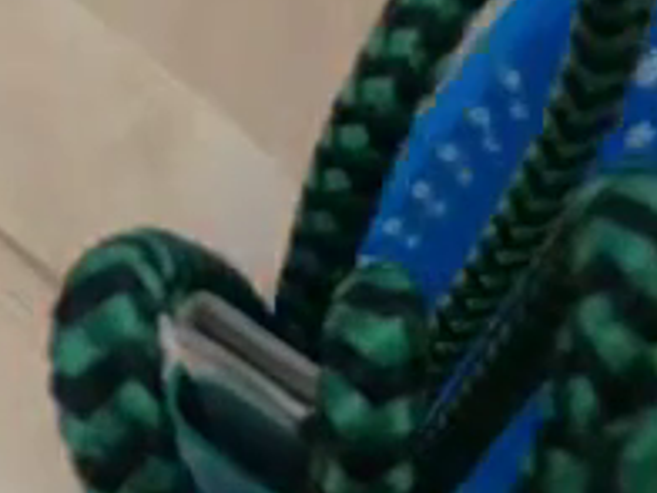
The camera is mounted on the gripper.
Operator: i need the depth for the spot at (15,105)
[A] 33.8 inches
[B] 21.4 inches
[C] 13.6 inches
[D] 8.6 inches
Robot: D
Operator: Depth to the spot at (75,149), please.
[A] 18.5 inches
[B] 8.5 inches
Robot: B
Operator: Distance of the spot at (51,132) from the lens?
[A] 18.0 inches
[B] 8.6 inches
Robot: B
